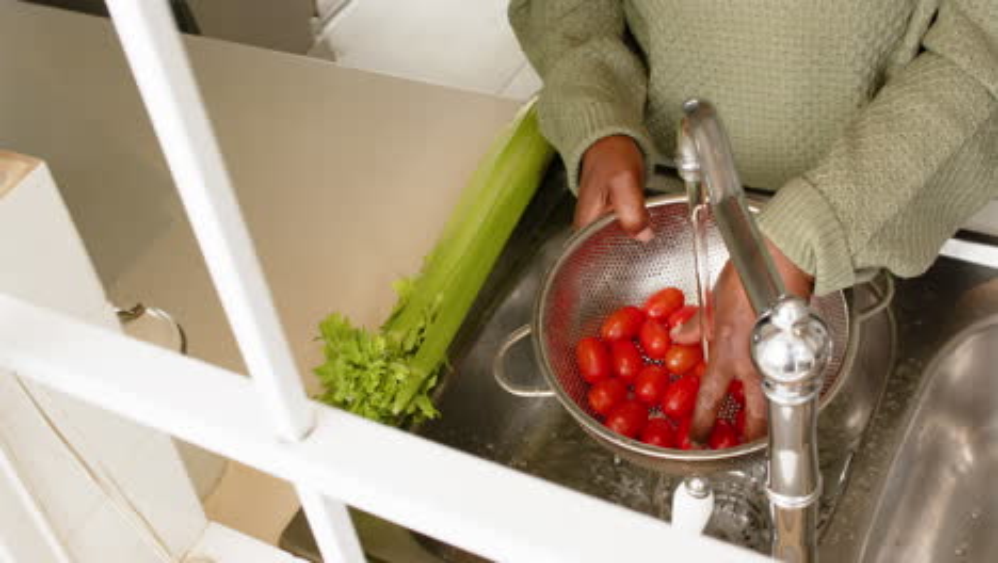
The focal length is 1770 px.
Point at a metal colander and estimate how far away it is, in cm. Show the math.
Pixel: (632, 282)
Endpoints: (553, 267), (824, 404)
Size in the image = sqrt((824 - 553)**2 + (404 - 267)**2) = 304 px
Real size ~ 25.7 cm
Depth = focal length * real size / size in the image = 1770 * 25.7 / 304 = 149.6 cm
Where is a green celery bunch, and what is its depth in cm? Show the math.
Pixel: (436, 291)
Endpoints: (355, 410), (538, 129)
Size in the image = sqrt((538 - 355)**2 + (410 - 129)**2) = 335 px
Real size ~ 28.2 cm
Depth = focal length * real size / size in the image = 1770 * 28.2 / 335 = 149.0 cm
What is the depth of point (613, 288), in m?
1.521
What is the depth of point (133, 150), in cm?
178.9
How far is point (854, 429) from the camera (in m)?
1.416
